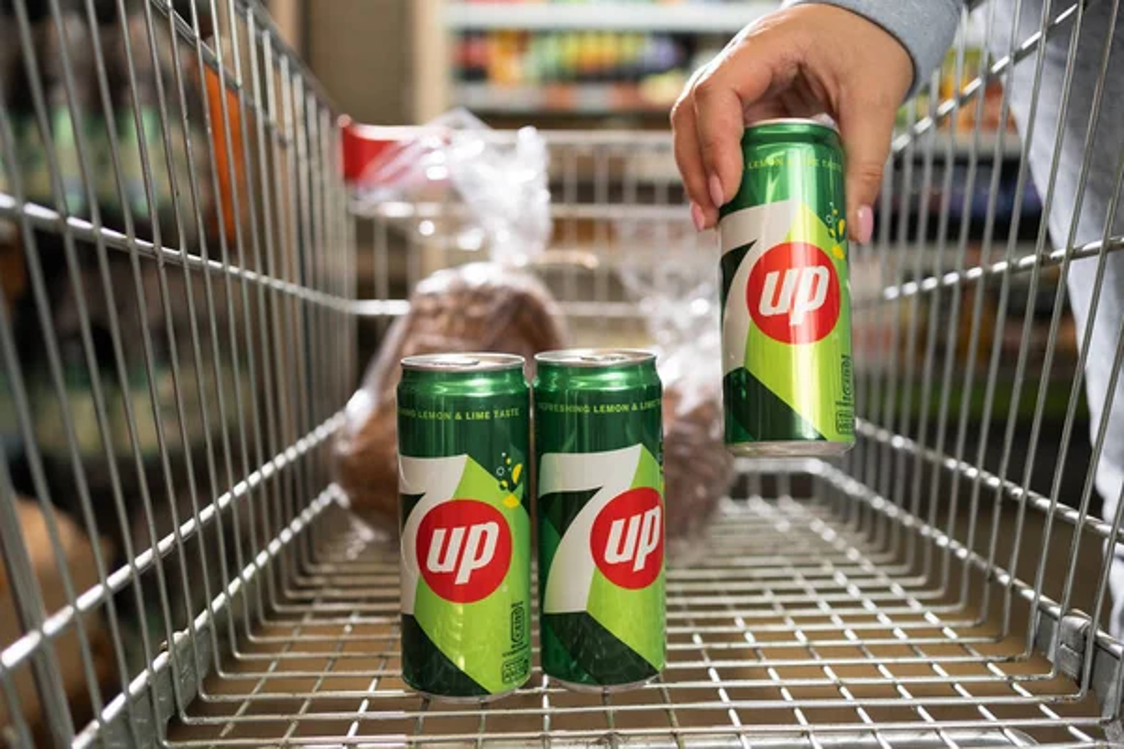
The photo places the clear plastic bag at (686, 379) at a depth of 1025 millimetres.
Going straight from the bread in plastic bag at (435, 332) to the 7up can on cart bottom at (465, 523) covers 371 millimetres.
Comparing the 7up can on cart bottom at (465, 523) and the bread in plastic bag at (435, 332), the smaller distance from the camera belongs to the 7up can on cart bottom.
